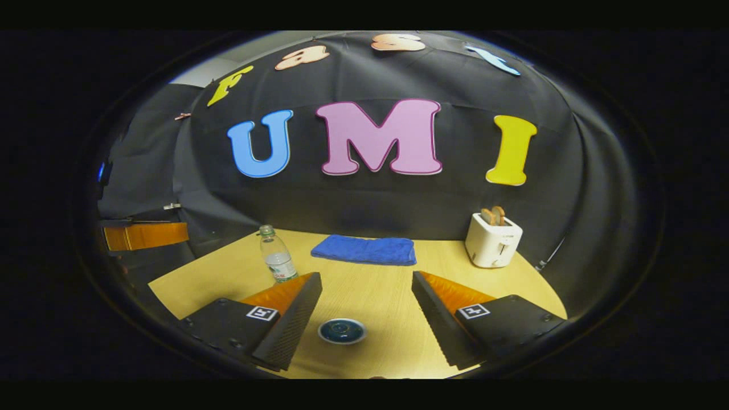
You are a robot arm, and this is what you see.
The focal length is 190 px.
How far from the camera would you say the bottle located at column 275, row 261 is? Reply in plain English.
I'd estimate 35.1 cm.
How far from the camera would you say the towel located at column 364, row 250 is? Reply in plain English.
I'd estimate 61.3 cm.
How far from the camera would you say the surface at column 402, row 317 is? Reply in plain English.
I'd estimate 32.7 cm.
